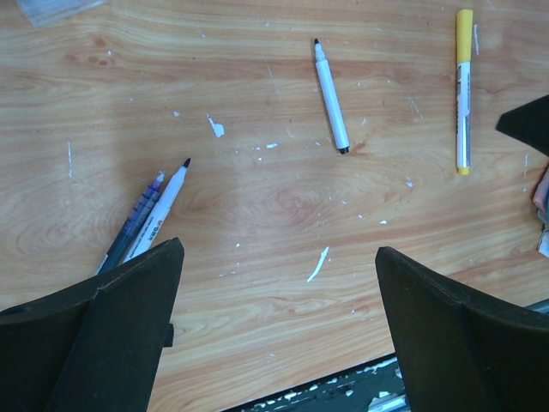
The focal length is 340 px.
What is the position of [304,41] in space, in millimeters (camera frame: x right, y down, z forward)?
(18, -123, 244)

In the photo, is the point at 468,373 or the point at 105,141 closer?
the point at 468,373

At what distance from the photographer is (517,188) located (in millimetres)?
358

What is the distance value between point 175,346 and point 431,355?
0.678 ft

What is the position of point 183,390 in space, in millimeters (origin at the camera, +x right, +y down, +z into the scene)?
(-75, 141, 258)

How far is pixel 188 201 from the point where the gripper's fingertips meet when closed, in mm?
109

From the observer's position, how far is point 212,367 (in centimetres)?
26.4

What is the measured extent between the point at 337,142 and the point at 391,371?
9.46 inches

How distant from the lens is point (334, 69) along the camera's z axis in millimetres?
256

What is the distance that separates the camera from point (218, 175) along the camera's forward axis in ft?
0.783

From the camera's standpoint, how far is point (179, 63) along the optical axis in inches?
8.53

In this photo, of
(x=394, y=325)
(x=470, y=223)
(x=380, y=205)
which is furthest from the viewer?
(x=470, y=223)

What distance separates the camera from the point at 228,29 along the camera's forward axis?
224mm

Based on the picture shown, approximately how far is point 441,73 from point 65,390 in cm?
33.3

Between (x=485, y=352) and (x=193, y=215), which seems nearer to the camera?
(x=485, y=352)

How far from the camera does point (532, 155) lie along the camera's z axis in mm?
357

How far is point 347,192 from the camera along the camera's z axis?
0.920 ft

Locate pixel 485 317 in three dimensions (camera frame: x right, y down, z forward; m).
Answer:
(0.044, 0.023, 0.071)

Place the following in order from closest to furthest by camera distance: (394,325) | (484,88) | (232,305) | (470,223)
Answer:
(394,325) → (232,305) → (484,88) → (470,223)

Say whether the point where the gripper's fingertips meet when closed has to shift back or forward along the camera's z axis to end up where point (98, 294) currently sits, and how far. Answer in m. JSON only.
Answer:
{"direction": "back", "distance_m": 0.062}

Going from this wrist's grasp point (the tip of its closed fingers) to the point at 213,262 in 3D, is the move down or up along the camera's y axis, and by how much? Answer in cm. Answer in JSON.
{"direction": "down", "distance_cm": 2.1}

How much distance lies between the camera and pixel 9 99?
18.8 centimetres

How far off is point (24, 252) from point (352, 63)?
26.2 centimetres

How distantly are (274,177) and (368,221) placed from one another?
97 millimetres

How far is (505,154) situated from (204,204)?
309 mm

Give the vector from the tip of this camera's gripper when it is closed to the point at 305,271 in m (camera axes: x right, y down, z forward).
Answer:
(0.022, 0.033, 0.130)

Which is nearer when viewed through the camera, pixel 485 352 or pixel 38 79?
pixel 485 352
